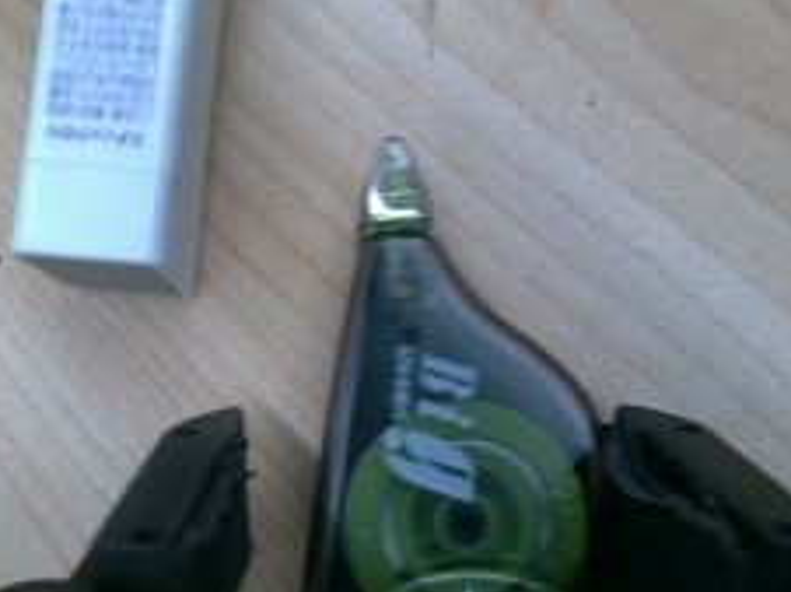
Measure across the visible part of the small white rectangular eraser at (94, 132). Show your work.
Actual span: about 2.2 cm
Opposite edges: (29, 126), (207, 144)
Span in the image = sqrt((207 - 29)^2 + (144 - 126)^2) = 179 px
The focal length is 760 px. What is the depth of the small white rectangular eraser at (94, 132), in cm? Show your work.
Distance from the camera = focal length * actual span / span in the image = 760 * 2.2 / 179 = 9.3 cm
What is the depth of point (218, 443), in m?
0.083
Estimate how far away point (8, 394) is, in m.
0.112
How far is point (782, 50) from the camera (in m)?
0.116
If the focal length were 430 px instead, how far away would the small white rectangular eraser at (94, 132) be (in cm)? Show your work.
Distance from the camera = focal length * actual span / span in the image = 430 * 2.2 / 179 = 5.3 cm
